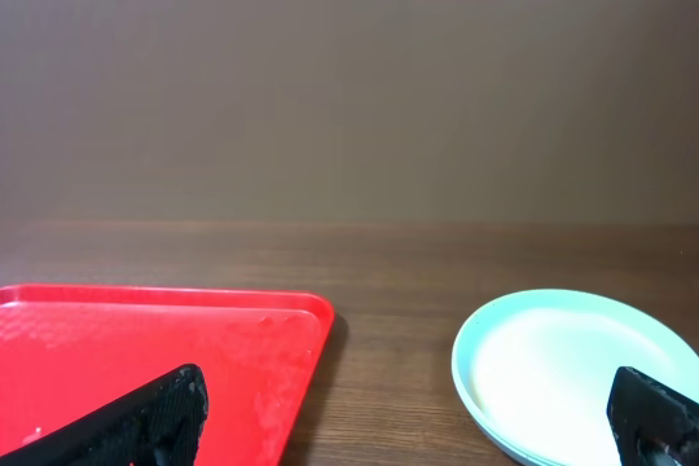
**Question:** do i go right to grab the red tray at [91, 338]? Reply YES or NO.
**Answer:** NO.

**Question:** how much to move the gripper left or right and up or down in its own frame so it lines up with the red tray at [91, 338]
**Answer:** Move the gripper 30.2 centimetres left and 18.5 centimetres down.

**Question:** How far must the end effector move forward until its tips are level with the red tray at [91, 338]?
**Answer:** The red tray at [91, 338]: 24.3 centimetres.

